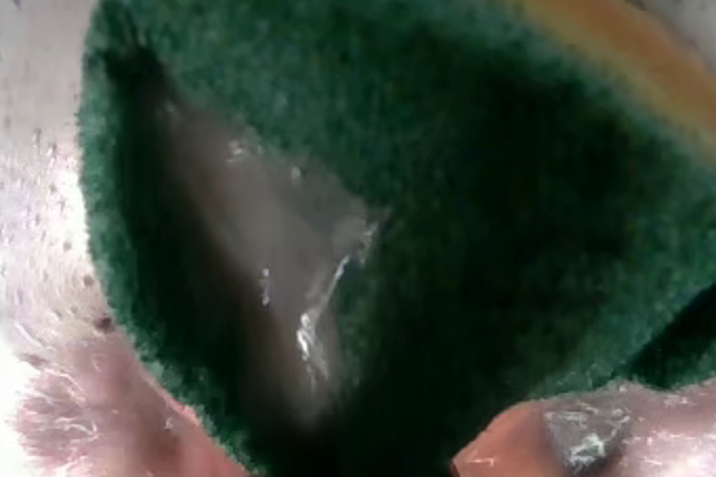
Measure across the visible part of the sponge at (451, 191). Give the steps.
Physical size: about 6.6 cm
Endpoints: (227, 447), (620, 0)
Apparent size = sqrt((620 - 227)^2 + (447 - 0)^2) = 595 px
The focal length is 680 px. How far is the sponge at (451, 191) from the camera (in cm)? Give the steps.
Distance = focal length * physical size / apparent size = 680 * 6.6 / 595 = 7.5 cm
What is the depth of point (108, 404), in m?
0.100
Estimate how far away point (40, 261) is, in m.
0.092
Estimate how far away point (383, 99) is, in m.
0.069
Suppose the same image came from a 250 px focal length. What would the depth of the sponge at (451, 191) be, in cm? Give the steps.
Distance = focal length * physical size / apparent size = 250 * 6.6 / 595 = 2.8 cm
